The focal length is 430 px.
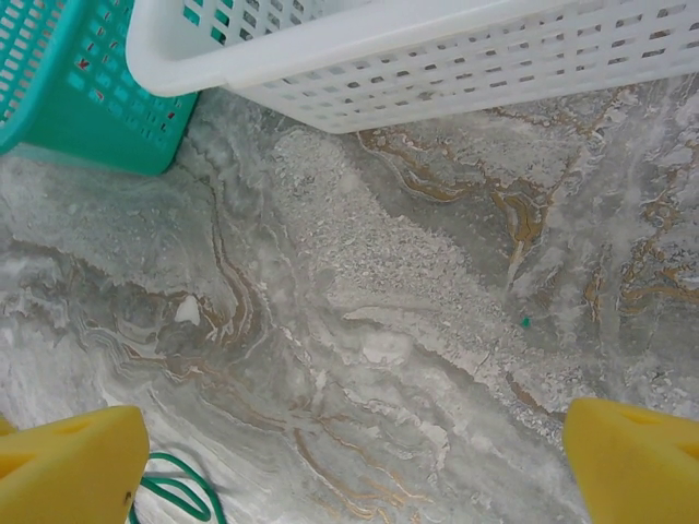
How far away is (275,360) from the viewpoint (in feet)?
0.735

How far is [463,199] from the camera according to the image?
20.2 centimetres

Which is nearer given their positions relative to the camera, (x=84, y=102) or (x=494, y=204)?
(x=494, y=204)

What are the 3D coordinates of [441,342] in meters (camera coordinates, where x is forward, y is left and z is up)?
(0.188, -0.040, -0.035)

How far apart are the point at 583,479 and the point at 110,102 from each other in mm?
283

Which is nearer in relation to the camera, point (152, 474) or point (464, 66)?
point (464, 66)

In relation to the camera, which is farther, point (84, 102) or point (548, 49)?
point (84, 102)

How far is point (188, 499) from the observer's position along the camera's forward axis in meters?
0.224

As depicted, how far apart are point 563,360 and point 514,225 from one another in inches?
2.37

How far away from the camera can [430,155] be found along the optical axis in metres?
0.216

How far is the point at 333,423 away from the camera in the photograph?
0.200 metres

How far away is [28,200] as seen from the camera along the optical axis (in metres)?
0.392

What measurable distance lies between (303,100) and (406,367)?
0.417ft

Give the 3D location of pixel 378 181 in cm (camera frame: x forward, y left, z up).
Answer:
(22.6, -1.5, 4.3)

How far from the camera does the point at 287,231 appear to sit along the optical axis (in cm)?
24.4

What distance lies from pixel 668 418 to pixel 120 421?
0.348 feet

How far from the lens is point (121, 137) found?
0.855ft

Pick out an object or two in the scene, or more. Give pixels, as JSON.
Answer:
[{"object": "perforated white basket", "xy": [437, 44]}]
